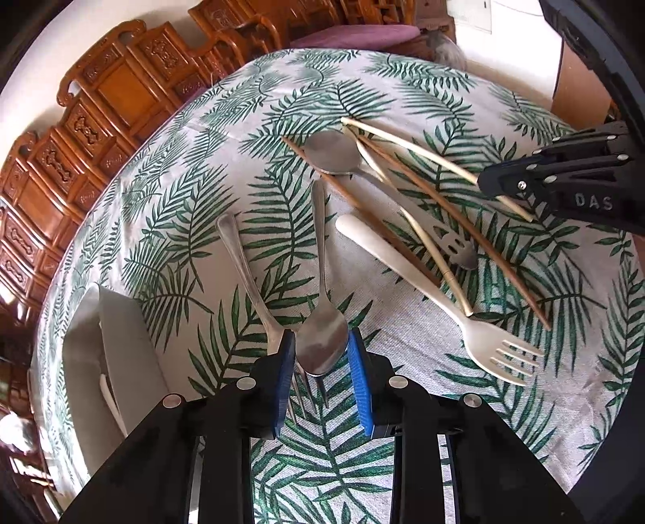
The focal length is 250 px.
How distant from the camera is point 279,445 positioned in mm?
119

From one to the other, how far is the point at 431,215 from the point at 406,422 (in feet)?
0.433

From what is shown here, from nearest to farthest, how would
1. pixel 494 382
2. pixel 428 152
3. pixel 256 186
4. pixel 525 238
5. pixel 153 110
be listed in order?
pixel 494 382, pixel 525 238, pixel 428 152, pixel 256 186, pixel 153 110

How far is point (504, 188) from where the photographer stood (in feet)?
0.396

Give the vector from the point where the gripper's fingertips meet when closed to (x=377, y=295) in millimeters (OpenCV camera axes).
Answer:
(32, -23, 9)

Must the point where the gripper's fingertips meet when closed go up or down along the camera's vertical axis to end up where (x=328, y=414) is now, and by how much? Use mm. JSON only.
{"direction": "down", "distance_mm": 42}

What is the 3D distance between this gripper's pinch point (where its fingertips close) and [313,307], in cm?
2.3

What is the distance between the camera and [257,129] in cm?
25.3

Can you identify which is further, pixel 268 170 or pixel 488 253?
pixel 268 170

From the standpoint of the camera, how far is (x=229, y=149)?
9.90 inches

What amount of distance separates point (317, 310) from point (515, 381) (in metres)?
0.124

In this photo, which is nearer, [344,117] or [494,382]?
[494,382]

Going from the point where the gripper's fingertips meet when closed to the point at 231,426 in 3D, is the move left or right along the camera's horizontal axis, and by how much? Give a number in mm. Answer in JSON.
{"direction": "left", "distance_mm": 24}

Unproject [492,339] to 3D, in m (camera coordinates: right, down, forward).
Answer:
(0.092, 0.035, 0.107)

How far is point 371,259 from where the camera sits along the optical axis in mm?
150

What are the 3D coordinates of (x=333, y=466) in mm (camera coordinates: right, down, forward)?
(7, 106, 107)

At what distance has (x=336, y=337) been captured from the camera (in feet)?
0.442

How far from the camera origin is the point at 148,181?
303 mm

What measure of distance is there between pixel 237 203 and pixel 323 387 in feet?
0.543

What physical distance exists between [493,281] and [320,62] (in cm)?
43.4

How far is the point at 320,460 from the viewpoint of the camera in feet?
0.361

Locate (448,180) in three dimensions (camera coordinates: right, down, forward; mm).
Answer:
(93, -69, 155)

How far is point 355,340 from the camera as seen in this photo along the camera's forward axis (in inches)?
4.12

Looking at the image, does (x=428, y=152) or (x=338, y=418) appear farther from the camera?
(x=428, y=152)

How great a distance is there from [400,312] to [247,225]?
0.133m

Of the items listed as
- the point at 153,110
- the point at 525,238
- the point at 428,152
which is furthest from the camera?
the point at 153,110

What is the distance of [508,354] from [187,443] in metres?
0.150
